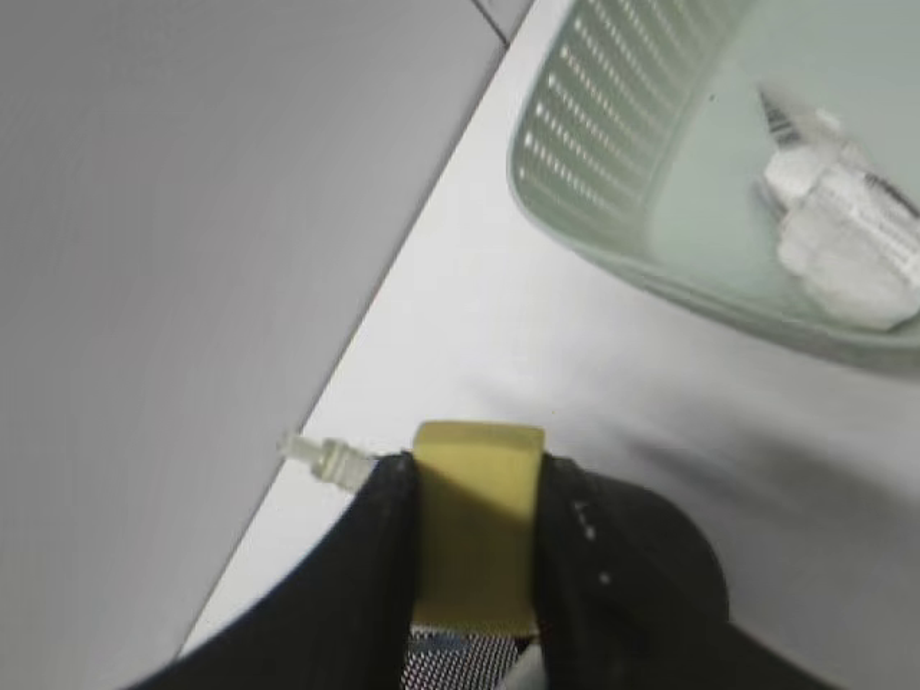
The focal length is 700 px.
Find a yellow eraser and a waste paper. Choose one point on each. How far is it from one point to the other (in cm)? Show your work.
Yellow eraser: at (475, 552), depth ~ 10.6 cm
Waste paper: at (848, 232), depth ~ 24.3 cm
Difference across the image ~ 14.5 cm
Depth difference = 24.3 - 10.6 = 13.7 cm
Straight-line distance = sqrt(difference across the image**2 + depth difference**2) = sqrt(14.5**2 + 13.7**2) = 19.9 cm
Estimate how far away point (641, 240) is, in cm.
29.0
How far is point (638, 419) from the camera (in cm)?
27.2
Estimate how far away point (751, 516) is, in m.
0.243
